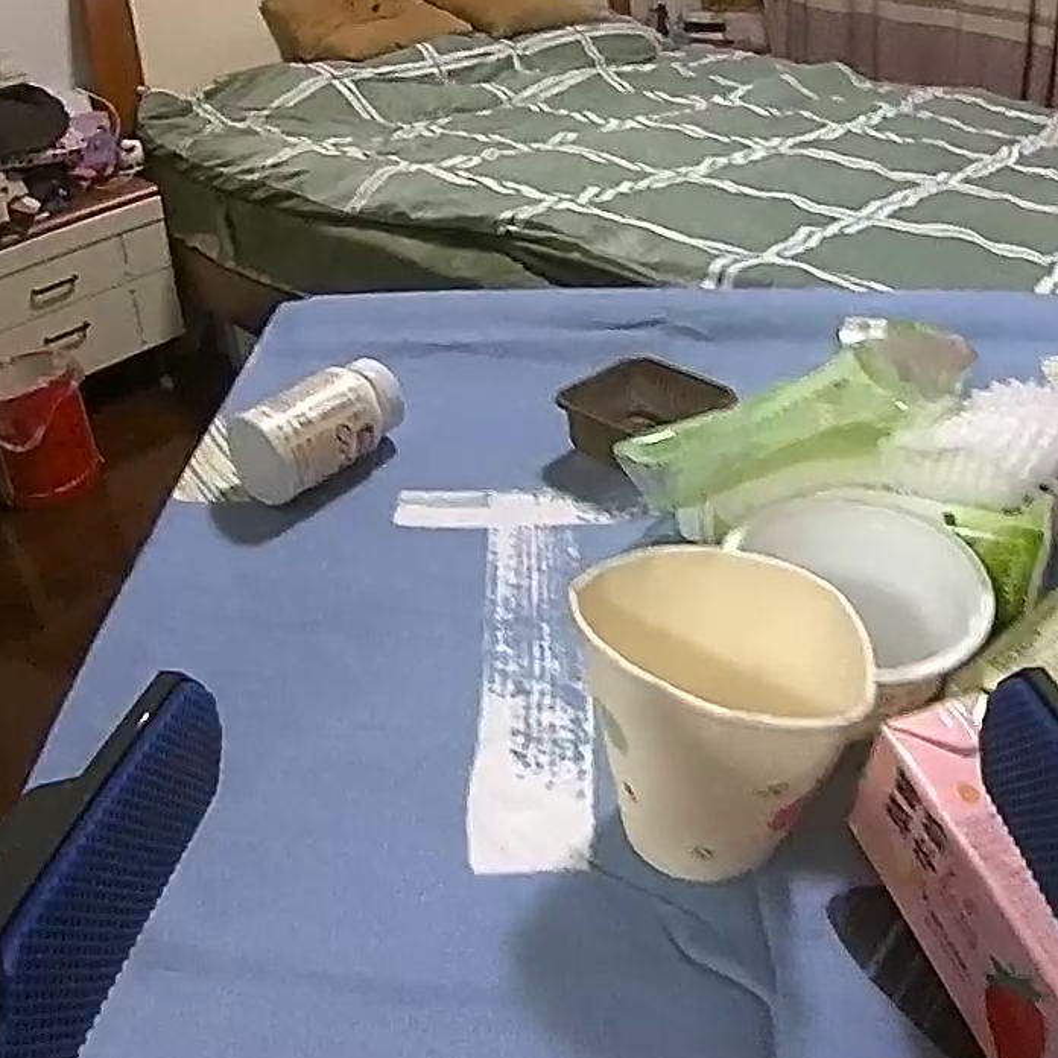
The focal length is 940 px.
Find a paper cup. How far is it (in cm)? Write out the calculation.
Pixel: (727, 665)
Edge pixels: (602, 734), (872, 668)
Apparent size = √((872 - 602)² + (734 - 668)²) = 278 px
Real size ≈ 7.3 cm
Distance from the camera = focal length · real size / apparent size = 940 · 7.3 / 278 = 24.7 cm
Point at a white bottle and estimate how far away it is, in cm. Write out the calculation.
Pixel: (330, 418)
Edge pixels: (234, 471), (401, 389)
Apparent size = √((401 - 234)² + (471 - 389)²) = 186 px
Real size ≈ 9.1 cm
Distance from the camera = focal length · real size / apparent size = 940 · 9.1 / 186 = 46.0 cm
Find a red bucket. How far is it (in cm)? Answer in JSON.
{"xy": [26, 405], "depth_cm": 158.3}
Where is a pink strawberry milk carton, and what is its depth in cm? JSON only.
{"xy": [929, 830], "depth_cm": 22.1}
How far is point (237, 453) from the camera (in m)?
0.420
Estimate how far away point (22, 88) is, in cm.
169.5
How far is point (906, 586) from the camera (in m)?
0.327
